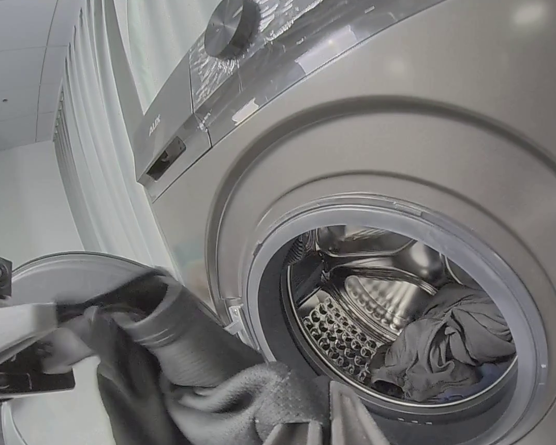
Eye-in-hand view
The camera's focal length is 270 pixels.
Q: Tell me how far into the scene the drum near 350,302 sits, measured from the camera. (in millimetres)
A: roughly 599 millimetres
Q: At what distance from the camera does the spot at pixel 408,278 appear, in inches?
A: roughly 18.5 inches
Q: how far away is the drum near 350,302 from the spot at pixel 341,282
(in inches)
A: roughly 2.1 inches
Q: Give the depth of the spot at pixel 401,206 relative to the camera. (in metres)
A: roughly 0.169 metres
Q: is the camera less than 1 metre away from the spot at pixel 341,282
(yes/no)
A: yes
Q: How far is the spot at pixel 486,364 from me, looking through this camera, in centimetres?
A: roughly 28.1 centimetres
